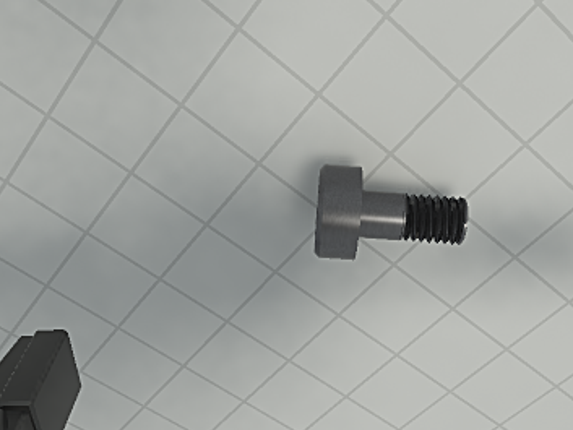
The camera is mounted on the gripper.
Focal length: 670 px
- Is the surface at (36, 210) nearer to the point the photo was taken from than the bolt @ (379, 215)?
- no
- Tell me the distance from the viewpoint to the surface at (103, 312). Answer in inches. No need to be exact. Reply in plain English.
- Along the camera's viewing axis, the surface at (103, 312) is 8 in out.
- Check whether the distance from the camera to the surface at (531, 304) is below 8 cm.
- no
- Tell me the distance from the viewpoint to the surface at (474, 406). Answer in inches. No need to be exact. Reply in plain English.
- From where the picture was taken, the surface at (474, 406) is about 8 in away.
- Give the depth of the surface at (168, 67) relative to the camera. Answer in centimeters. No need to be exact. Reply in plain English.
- The estimated depth of the surface at (168, 67) from the camera is 16 cm.
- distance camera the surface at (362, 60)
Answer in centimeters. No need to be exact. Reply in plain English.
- The distance from the camera to the surface at (362, 60) is 16 cm.
